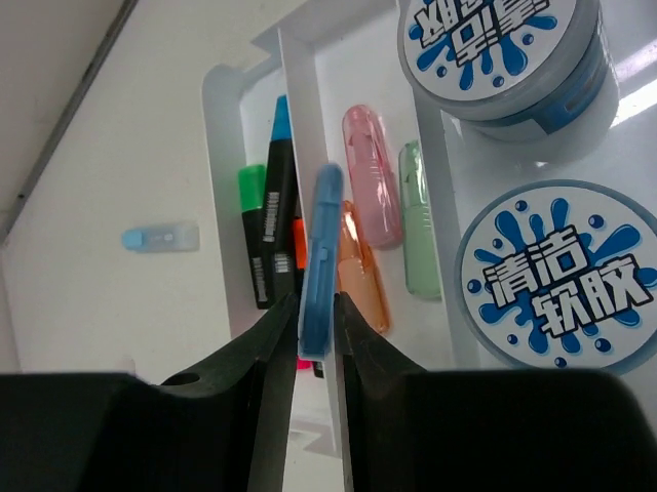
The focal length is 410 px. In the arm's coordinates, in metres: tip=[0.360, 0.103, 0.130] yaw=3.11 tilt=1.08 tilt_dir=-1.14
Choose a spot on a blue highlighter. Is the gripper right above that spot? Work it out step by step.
Blue highlighter: at (315, 315)
Where the gripper would land: (316, 301)
Gap right in the picture ≈ 0.003 m
Gap up in the picture ≈ -0.005 m
Picture right, in the arm's axes = (cos(yaw), sin(yaw)) = (cos(3.11), sin(3.11)) = (-1.000, 0.032)
Picture up, in the arm's axes = (-sin(yaw), cos(yaw)) = (-0.032, -1.000)
Move = gap right × picture right + gap up × picture up = 0.003 × (-1.000, 0.032) + (-0.005) × (-0.032, -1.000) = (-0.003, 0.005) m
New position = tip + move = (0.360, 0.103) + (-0.003, 0.005) = (0.357, 0.108) m
Length of the move = √((-0.003)² + 0.005²) = 0.006 m
Lined up (within 0.02 m)? 0.006 < 0.02, so yes
